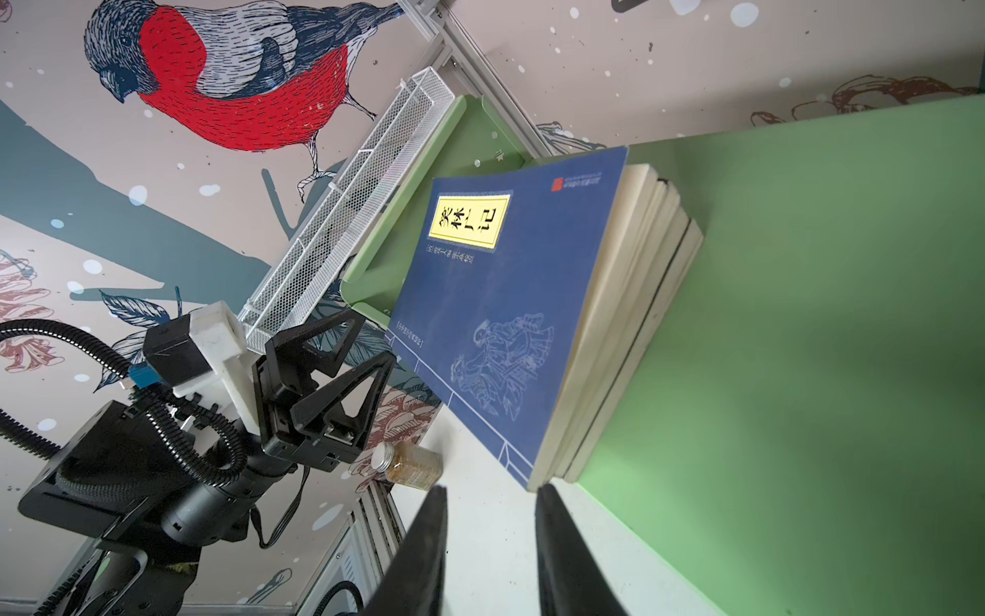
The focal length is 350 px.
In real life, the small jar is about 12.3 cm long.
